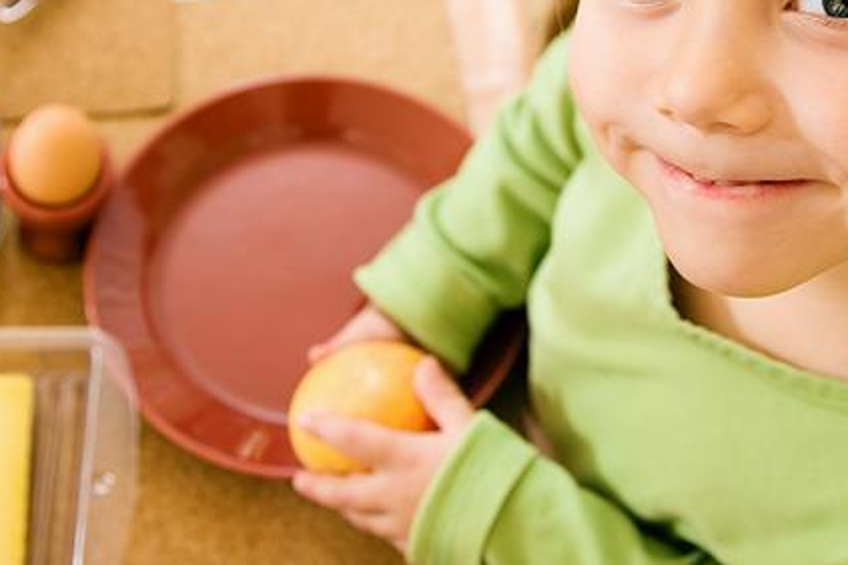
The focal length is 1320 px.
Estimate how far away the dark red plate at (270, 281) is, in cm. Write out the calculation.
Opposite edges: (364, 81), (168, 441)
Physical size ~ 27.4 cm
Size in pixels = sqrt((364 - 168)**2 + (441 - 81)**2) = 410 px
Depth = focal length * physical size / size in pixels = 1320 * 27.4 / 410 = 88.2 cm
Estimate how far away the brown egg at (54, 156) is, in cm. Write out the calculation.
Opposite edges: (53, 104), (53, 208)
Physical size ~ 6.4 cm
Size in pixels = 208 - 104 = 104 px
Depth = focal length * physical size / size in pixels = 1320 * 6.4 / 104 = 81.2 cm
